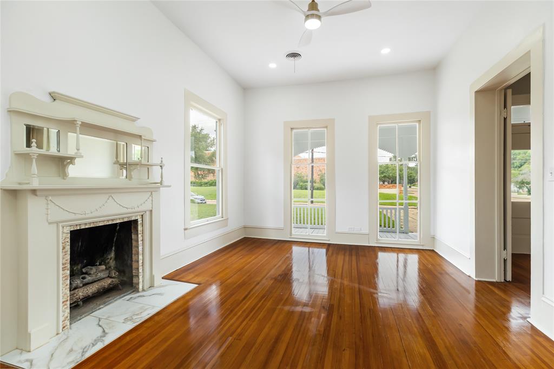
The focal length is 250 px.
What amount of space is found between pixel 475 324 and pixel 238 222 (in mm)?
4027

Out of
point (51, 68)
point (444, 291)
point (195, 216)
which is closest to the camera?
point (51, 68)

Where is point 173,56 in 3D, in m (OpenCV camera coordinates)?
(-1.38, -1.72, 3.33)

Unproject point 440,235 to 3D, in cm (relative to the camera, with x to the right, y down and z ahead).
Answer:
(278, 87, 422)

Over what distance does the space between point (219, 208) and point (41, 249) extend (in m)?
2.91

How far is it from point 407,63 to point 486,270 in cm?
340

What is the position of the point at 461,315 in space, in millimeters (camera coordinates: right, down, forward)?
(1651, 1171, 2225)

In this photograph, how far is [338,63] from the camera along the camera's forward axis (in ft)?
14.1

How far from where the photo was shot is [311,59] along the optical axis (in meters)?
4.14

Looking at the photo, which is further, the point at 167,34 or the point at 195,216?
the point at 195,216

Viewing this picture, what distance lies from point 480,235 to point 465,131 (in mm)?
1369

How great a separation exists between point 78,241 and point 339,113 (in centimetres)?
452

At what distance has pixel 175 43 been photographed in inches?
132

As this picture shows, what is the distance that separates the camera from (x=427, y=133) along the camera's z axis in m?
4.54

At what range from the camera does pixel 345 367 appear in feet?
5.18

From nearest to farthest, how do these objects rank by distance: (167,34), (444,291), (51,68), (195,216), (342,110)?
(51,68) < (444,291) < (167,34) < (195,216) < (342,110)

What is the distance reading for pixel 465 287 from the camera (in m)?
2.83

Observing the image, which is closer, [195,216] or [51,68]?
[51,68]

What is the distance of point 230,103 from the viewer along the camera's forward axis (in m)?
4.88

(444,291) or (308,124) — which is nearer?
(444,291)

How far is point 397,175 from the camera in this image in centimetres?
477

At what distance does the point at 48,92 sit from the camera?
6.41ft

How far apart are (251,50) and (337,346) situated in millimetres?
3987
